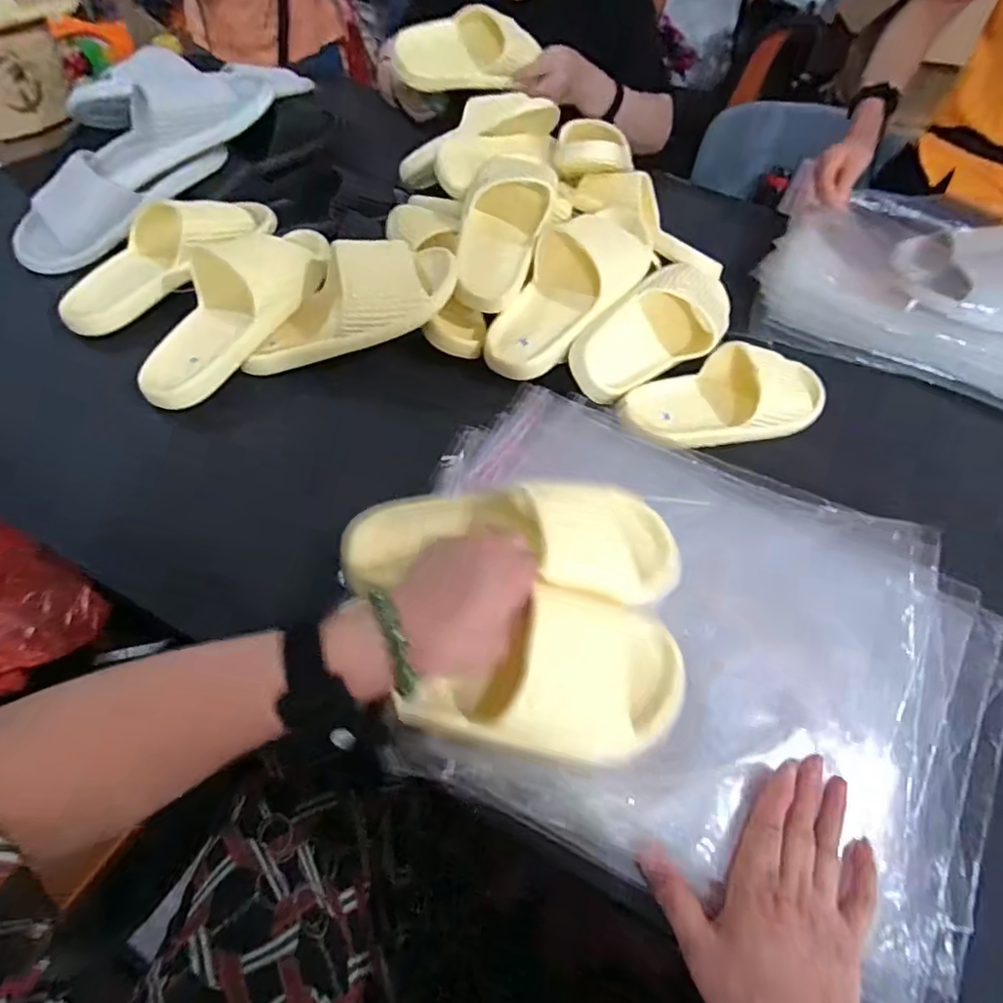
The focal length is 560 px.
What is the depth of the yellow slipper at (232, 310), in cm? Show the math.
Edges: (315, 232), (148, 403)
Real size parallel to the image plane ≈ 24.4 cm
Apparent size = √((315 - 148)² + (403 - 232)²) = 239 px
Depth = focal length · real size / apparent size = 560 · 24.4 / 239 = 57.2 cm
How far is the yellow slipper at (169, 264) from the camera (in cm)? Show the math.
Edges: (66, 328), (261, 204)
Real size parallel to the image plane ≈ 26.0 cm
Apparent size = √((261 - 66)² + (328 - 204)²) = 231 px
Depth = focal length · real size / apparent size = 560 · 26.0 / 231 = 63.0 cm
